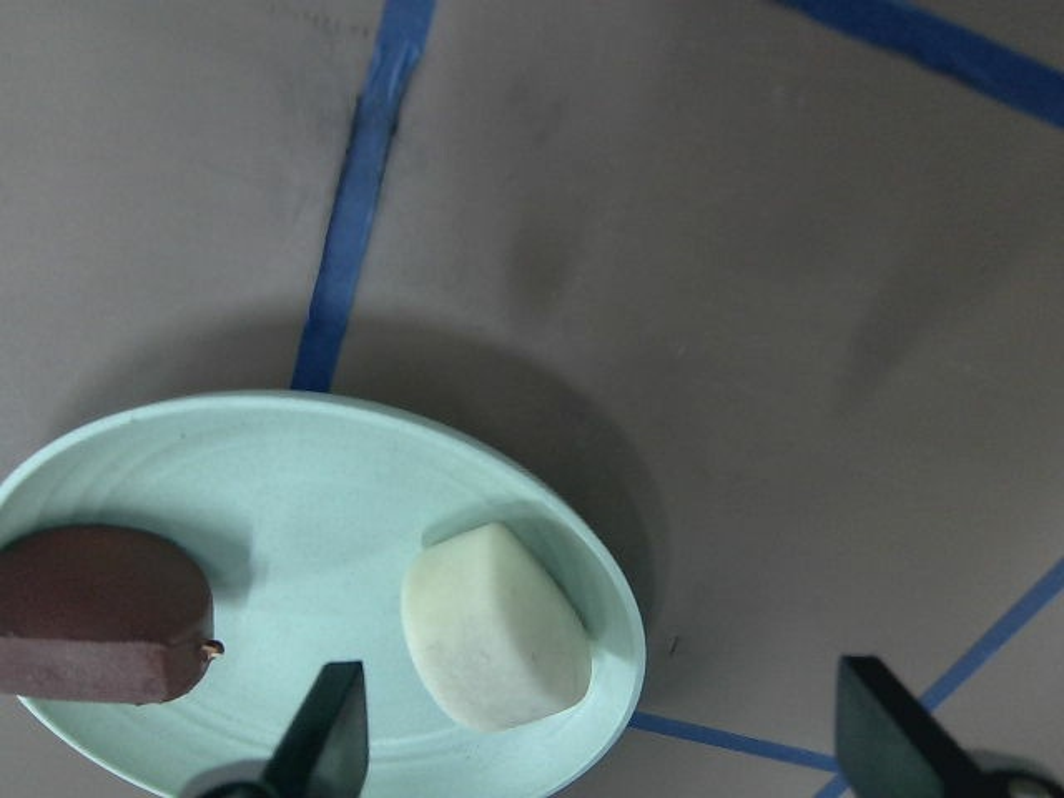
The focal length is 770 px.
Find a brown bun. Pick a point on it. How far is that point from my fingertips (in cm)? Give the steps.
Where the fingertips would meet: at (595, 677), depth ≈ 16.0 cm
Brown bun: at (100, 615), depth ≈ 20.3 cm
Forward = object depth − fingertip depth = 20.3 − 16.0 = 4.3 cm
Right of the fingertips ≈ -12.8 cm
Down from the fingertips ≈ -0.1 cm
Total distance = √(forward² + right² + down²) = √(4.3² + (-12.8)² + (-0.1)²) = 13.5 cm
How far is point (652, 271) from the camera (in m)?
0.19
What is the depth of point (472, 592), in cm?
21.6
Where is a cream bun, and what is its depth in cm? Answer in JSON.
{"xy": [496, 627], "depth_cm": 21.3}
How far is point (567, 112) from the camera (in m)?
0.17
